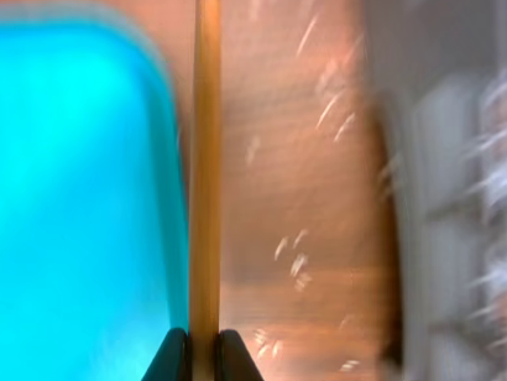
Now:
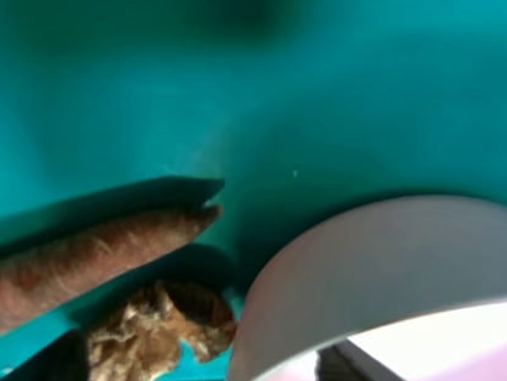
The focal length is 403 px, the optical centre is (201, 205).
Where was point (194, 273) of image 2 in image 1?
out of view
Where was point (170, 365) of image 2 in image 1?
out of view
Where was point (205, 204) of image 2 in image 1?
out of view
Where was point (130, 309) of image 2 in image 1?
out of view
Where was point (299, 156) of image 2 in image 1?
out of view
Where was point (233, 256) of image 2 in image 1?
out of view
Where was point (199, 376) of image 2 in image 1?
out of view
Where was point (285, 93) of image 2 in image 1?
out of view
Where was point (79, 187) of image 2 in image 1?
out of view
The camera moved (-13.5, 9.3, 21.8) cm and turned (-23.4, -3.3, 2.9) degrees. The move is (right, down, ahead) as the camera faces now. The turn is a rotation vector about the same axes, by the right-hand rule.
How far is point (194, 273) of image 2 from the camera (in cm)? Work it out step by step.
In image 1: out of view, so can't triangulate
Depth ≈ 13.6 cm
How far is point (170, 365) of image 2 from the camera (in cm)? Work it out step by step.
In image 1: out of view, so can't triangulate
Depth ≈ 14.1 cm
